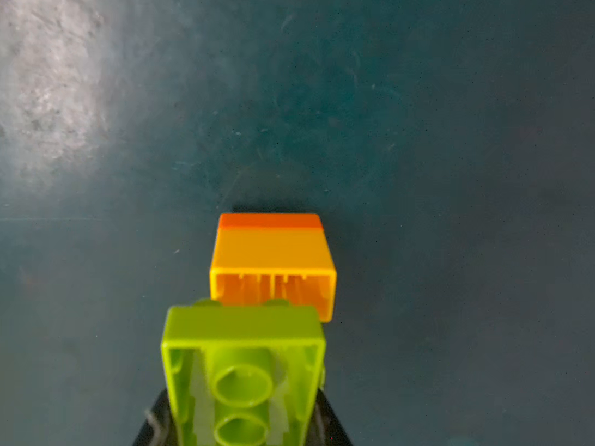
1. how far away is the surface at (495, 144) from the camera in this shot
Reply in plain English.
I'd say 12.7 centimeters.
2. closer to camera: the surface at (167, 154) or the surface at (358, 383)? Reply in plain English.
The surface at (167, 154) is closer to the camera.
3. If I'm looking through this camera, how far away is the surface at (533, 81)? Reply in plain English.
That's 12.0 centimeters.
4. Camera-to-surface at (134, 187) range? Reply in plain English.
It's roughly 11.7 centimeters from the lens.
5. depth from camera for the surface at (463, 43)
Reply in plain English.
About 11.2 centimeters.
6. how far between the surface at (153, 80) and the surface at (533, 81)
Reply in plain English.
I'd say 11.2 centimeters.
